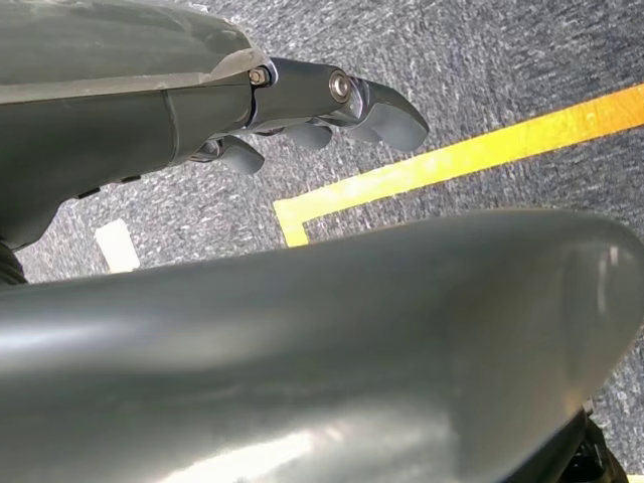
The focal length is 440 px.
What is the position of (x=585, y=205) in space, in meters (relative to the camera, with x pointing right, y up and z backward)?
(0.342, 0.047, -0.571)

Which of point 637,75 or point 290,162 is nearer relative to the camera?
point 637,75

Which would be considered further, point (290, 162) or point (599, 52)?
point (290, 162)

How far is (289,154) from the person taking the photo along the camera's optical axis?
739 millimetres

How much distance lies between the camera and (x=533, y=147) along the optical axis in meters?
0.581

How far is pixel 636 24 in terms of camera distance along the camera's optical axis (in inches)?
19.94

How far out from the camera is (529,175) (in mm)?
591

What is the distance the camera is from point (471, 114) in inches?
23.76

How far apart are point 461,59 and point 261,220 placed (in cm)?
41.7

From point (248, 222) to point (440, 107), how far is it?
1.282 ft

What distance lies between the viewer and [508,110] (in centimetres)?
58.3

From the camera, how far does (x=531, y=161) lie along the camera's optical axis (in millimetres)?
586

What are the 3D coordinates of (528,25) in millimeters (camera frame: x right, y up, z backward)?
(259, 271, -551)

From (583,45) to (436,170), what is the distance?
22.8 cm

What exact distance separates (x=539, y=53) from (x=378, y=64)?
8.29 inches

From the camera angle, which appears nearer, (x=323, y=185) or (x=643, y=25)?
(x=643, y=25)

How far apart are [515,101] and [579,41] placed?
0.092 m

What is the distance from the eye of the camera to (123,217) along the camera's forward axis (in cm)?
94.7

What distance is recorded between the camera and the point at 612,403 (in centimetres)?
62.0

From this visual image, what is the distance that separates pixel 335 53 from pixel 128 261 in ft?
2.129

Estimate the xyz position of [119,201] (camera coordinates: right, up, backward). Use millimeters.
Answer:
(-447, 88, -939)
